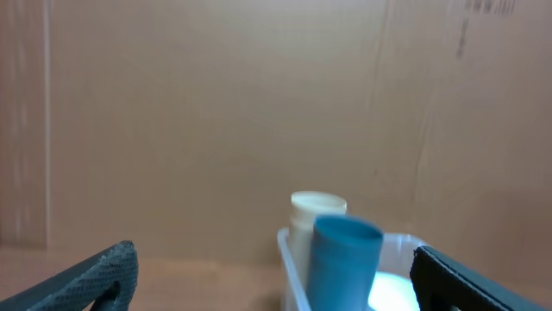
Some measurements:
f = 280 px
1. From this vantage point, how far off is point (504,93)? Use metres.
The depth is 0.630 metres.
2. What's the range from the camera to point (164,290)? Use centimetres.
That's 51.3 centimetres.
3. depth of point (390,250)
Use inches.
It's 21.0 inches away.
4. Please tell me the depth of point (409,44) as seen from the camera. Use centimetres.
About 59.5 centimetres from the camera.
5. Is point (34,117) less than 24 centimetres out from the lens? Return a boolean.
false
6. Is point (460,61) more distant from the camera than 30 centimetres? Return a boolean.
true
